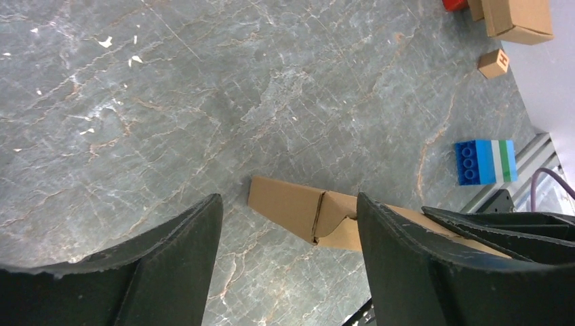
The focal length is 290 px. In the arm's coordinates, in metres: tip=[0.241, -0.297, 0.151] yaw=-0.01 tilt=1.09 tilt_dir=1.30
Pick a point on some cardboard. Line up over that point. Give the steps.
Cardboard: at (312, 210)
Going straight down, the gripper lands at: (222, 204)
Offset right in the image ≈ 0.024 m
Offset up in the image ≈ -0.005 m
Image right, in the arm's axes = (cos(yaw), sin(yaw)) = (cos(-0.01), sin(-0.01)) = (1.000, -0.010)
Image up, in the arm's axes = (-sin(yaw), cos(yaw)) = (0.010, 1.000)
Move = offset right * image right + offset up * image up = 0.024 * (1.000, -0.010) + (-0.005) * (0.010, 1.000) = (0.024, -0.005) m
Goal = tip + move = (0.241, -0.297) + (0.024, -0.005) = (0.265, -0.302) m
Distance to move = sqrt(0.024^2 + (-0.005)^2) = 0.025 m
Lined up to begin with (within 0.02 m)? 0.025 >= 0.02, so no
